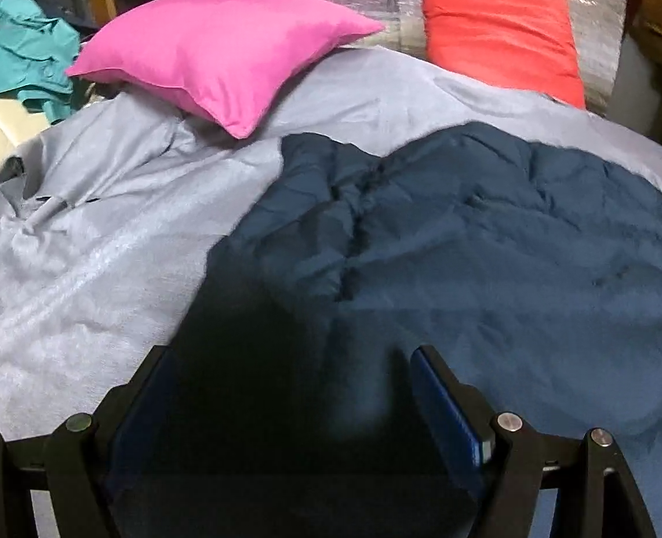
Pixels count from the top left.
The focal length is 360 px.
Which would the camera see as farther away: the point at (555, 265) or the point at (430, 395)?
The point at (555, 265).
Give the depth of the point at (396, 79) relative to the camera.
About 0.495m.
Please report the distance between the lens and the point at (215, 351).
About 0.150m.
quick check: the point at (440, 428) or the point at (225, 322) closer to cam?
The point at (440, 428).
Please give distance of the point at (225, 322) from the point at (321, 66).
About 0.477m.
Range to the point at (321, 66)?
About 0.492m.
